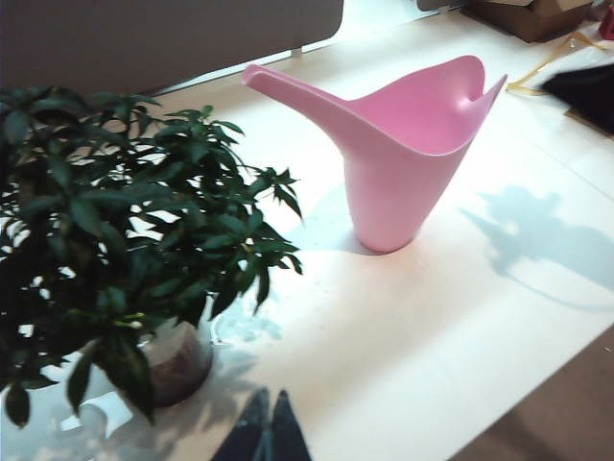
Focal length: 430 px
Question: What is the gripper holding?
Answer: The gripper isn't holding anything.

Question: Give me the direct distance from the watering can seen at (392, 182) to the potted plant seen at (124, 230).
Answer: About 30.3cm.

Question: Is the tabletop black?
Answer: No, it's white.

Question: Need depth of the potted plant seen at (124, 230) from the camera.
Answer: 21.6cm from the camera.

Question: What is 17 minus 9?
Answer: 17 minus 9 is 8.

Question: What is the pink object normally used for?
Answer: Watering plants.

Question: How far away from the viewer does the cardboard box seen at (538, 14) sit?
Answer: Around 91.8cm.

Question: depth from camera for the watering can seen at (392, 182)
Answer: 45.7cm or so.

